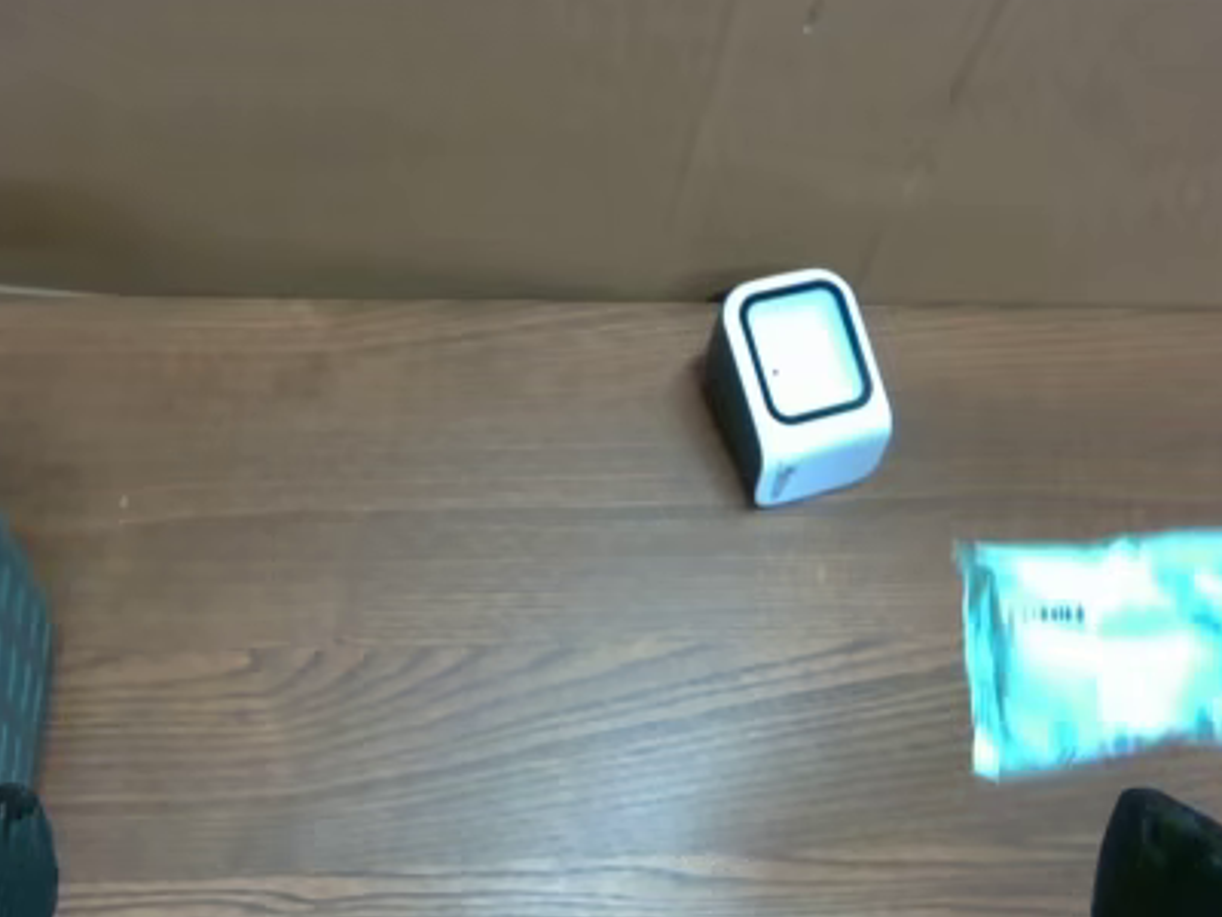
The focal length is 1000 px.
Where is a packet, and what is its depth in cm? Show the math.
Pixel: (1113, 625)
Edges: (1175, 532), (1188, 739)
Span in pixels = sqrt((1188 - 1175)^2 + (739 - 532)^2) = 207 px
True span: about 7.0 cm
Distance = focal length * true span / span in pixels = 1000 * 7.0 / 207 = 33.8 cm
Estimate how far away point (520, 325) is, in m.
0.692
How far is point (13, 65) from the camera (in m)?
0.533
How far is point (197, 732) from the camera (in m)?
0.545
